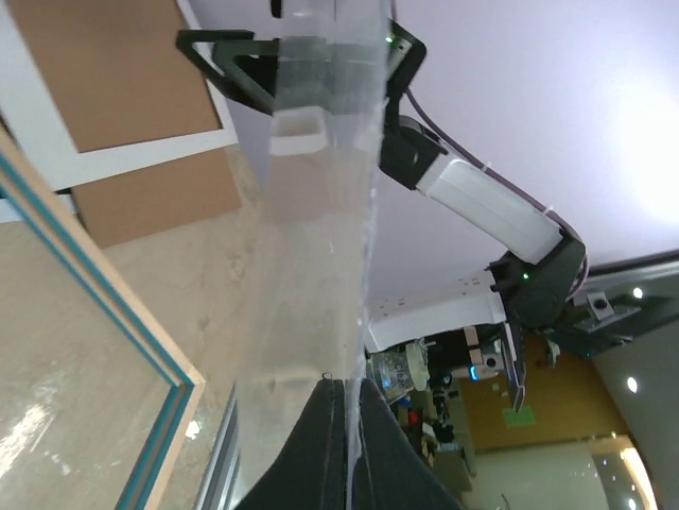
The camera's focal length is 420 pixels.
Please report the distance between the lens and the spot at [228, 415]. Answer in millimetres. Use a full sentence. Relative to the camera, the spot at [228, 415] sits at a depth of 489 mm.
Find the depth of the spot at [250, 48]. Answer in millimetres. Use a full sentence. The z-distance from the camera to the spot at [250, 48] is 313 mm.
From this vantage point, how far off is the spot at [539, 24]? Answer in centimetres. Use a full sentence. The distance from the camera to the spot at [539, 24] is 60.0 cm.
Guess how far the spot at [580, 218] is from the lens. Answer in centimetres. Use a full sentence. The estimated depth of the spot at [580, 218] from the camera is 77.5 cm.
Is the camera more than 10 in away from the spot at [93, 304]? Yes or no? yes
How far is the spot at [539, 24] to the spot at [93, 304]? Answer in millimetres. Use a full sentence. The 3D distance between the spot at [539, 24] and the spot at [93, 304] comes to 675 mm.
